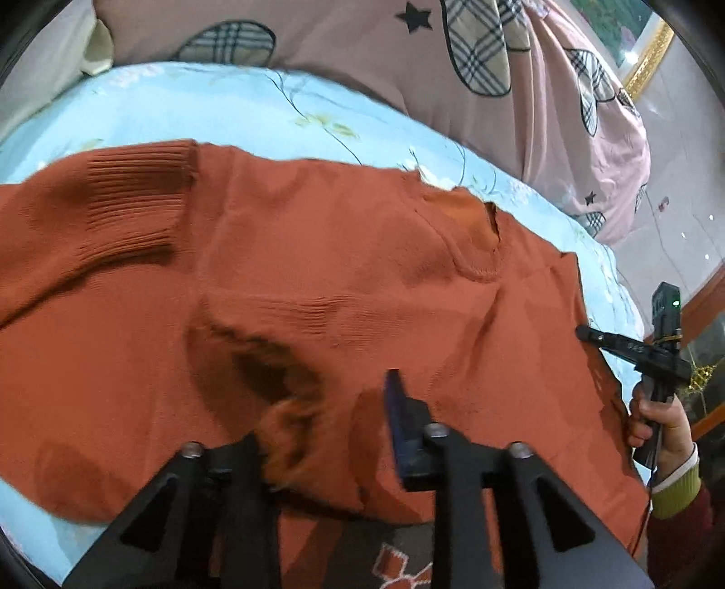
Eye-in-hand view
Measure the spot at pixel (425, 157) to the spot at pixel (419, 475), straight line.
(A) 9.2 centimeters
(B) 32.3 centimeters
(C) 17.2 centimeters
(B)
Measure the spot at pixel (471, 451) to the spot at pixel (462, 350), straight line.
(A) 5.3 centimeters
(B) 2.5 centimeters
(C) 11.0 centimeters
(C)
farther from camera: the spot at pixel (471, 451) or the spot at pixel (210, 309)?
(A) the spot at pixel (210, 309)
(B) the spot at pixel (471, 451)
(A)
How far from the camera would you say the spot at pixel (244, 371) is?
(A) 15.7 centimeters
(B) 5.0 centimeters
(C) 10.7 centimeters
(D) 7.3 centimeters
(C)
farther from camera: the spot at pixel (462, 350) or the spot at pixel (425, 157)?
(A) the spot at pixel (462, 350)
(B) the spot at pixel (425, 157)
(B)
